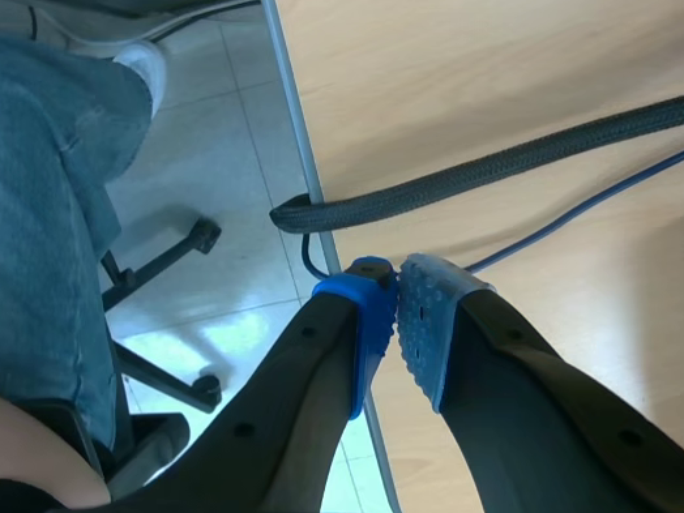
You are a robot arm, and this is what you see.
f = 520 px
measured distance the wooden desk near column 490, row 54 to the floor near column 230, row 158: 80.4 cm
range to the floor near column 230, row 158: 102.6 cm
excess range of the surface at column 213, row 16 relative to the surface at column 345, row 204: 63.8 cm
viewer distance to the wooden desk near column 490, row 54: 28.6 cm
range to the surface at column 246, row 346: 117.3 cm
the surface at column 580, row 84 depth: 29.0 cm
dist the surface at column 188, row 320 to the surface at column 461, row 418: 112.6 cm
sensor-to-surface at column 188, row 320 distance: 115.9 cm
